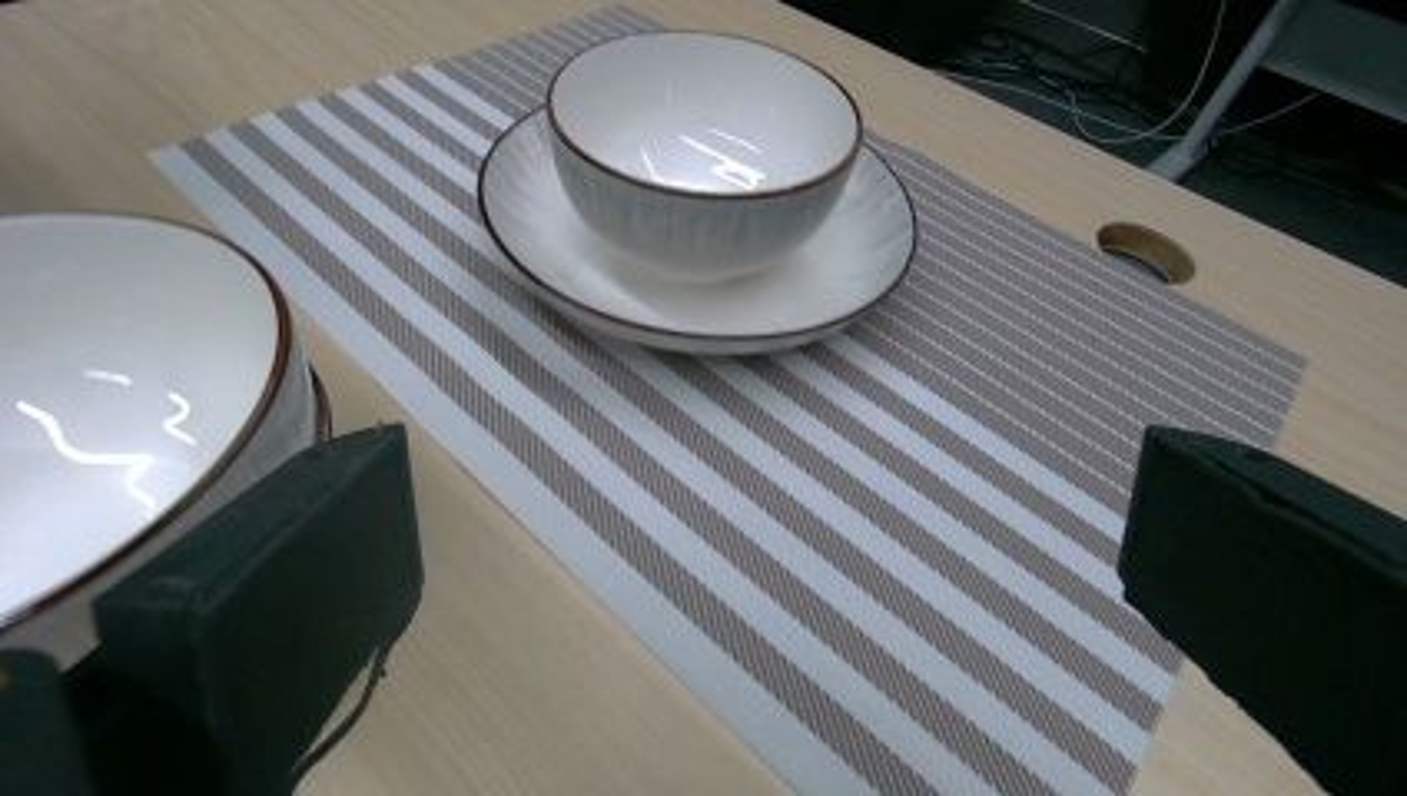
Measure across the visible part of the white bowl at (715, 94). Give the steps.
True size: about 10.7 cm
Edge pixels: (555, 157), (854, 157)
Size in the image = 854 - 555 = 299 px
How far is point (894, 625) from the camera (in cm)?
22.0
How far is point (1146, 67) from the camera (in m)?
1.827
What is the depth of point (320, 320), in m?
0.273
